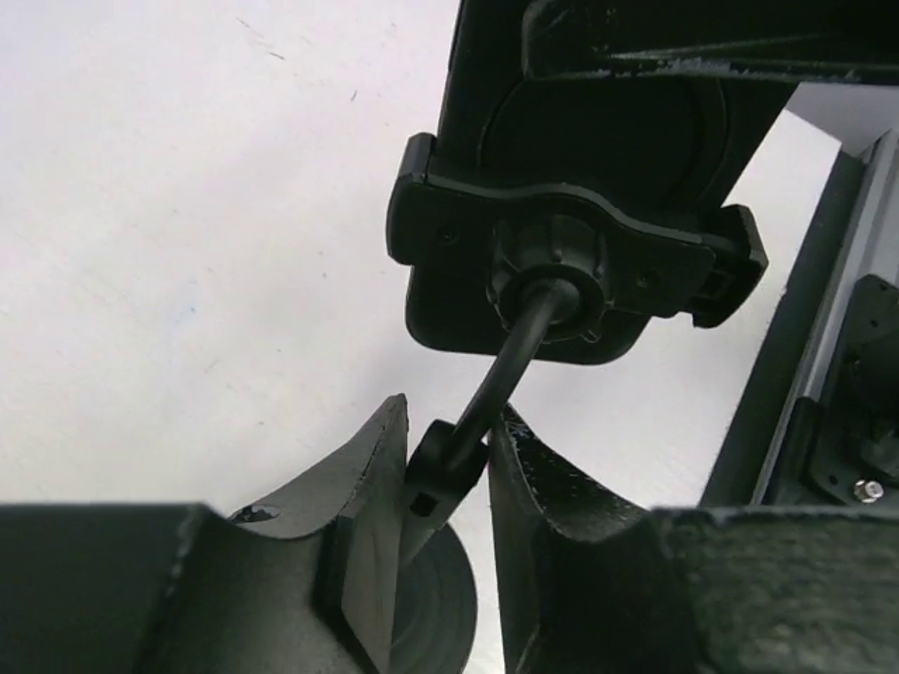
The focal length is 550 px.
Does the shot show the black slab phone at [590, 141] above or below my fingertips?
In the shot, the black slab phone at [590, 141] is above the fingertips.
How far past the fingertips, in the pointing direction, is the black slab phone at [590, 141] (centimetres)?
Still 2.9 centimetres.
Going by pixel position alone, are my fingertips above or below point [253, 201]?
In the frame, the fingertips are below point [253, 201].
